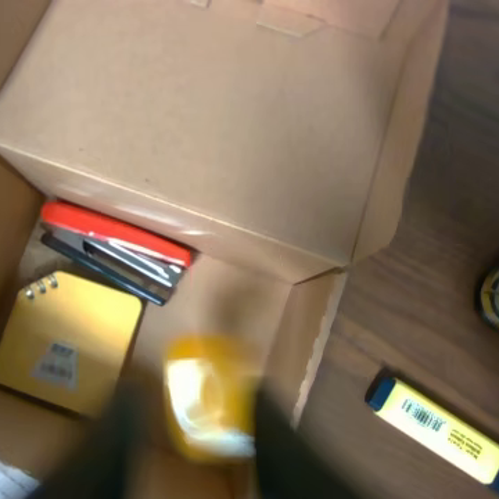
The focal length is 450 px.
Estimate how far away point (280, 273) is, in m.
0.280
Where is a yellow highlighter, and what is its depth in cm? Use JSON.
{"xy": [404, 408], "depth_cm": 27.5}
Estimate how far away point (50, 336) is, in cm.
28.9
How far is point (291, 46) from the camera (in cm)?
24.1
